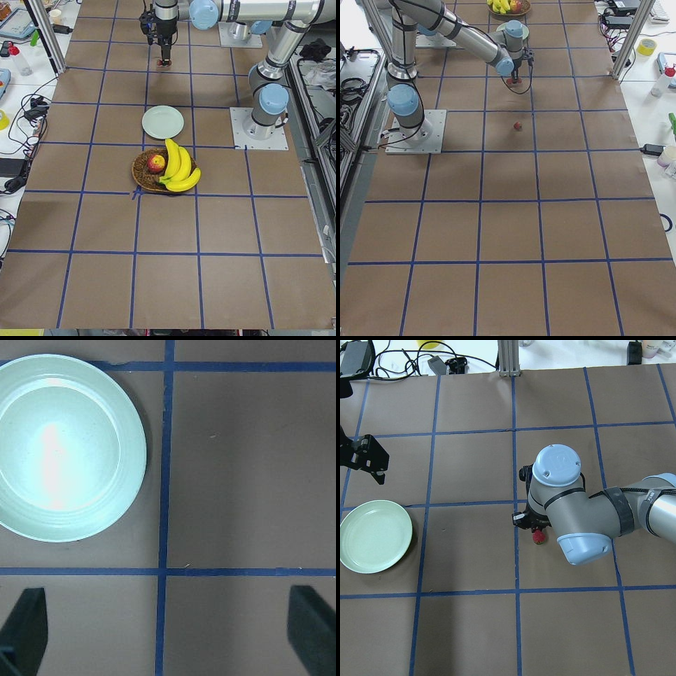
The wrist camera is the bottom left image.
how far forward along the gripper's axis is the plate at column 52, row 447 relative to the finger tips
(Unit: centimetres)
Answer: 29.2 centimetres
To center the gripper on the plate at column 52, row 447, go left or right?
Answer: Left
